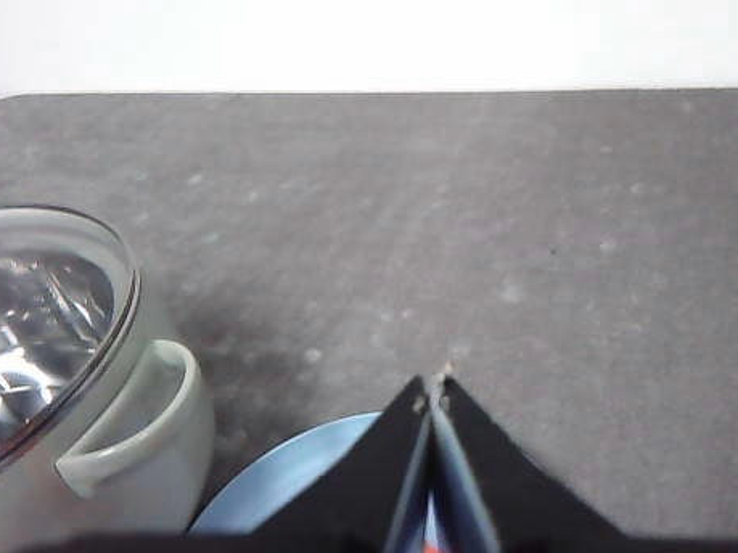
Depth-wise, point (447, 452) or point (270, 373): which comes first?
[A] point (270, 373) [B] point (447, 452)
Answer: B
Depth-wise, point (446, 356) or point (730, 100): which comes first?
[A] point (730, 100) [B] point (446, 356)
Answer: B
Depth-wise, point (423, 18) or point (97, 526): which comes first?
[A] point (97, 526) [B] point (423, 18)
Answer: A
